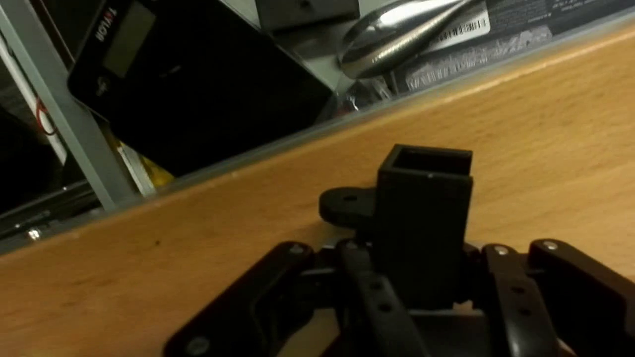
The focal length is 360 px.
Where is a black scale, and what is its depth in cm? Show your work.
Location: (199, 90)
Endpoints: (142, 153), (241, 18)
Size in pixels = √((241 - 142)² + (153 - 18)²) = 167 px
Real size ≈ 14.5 cm
Depth = focal length · real size / size in pixels = 360 · 14.5 / 167 = 31.3 cm
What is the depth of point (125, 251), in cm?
22.5
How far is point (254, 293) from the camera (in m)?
0.100
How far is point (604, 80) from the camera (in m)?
0.155
